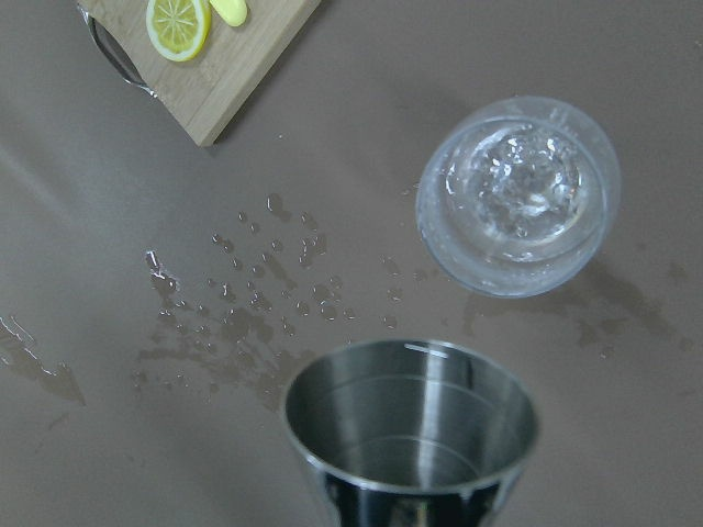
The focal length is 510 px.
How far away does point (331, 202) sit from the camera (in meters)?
0.417

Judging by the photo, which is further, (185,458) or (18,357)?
(18,357)

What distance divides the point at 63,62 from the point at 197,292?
0.841ft

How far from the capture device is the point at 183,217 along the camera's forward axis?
48.2 cm

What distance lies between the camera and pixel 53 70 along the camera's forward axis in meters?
0.498

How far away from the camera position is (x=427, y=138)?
371mm

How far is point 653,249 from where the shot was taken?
0.333 meters

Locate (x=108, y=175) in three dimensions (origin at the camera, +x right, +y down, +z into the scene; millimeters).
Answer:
(-242, -91, 506)

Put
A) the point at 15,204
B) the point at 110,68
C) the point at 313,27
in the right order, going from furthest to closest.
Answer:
the point at 15,204, the point at 110,68, the point at 313,27

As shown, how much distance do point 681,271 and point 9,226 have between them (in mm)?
665

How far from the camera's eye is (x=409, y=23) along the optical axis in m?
0.355

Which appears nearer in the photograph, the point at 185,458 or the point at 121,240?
the point at 121,240

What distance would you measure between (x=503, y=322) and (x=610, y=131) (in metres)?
0.151

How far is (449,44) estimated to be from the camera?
1.144 feet

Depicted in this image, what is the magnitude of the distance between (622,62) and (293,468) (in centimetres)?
44.5

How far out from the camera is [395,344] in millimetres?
278

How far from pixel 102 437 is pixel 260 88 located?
0.475 metres

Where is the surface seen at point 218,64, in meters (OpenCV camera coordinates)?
(-0.106, -0.160, 0.405)

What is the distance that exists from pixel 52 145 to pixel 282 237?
28.0cm

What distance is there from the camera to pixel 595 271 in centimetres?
35.0

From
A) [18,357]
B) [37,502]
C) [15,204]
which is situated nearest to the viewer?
[15,204]

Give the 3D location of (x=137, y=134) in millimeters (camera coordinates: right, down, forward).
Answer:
(-200, -123, 478)
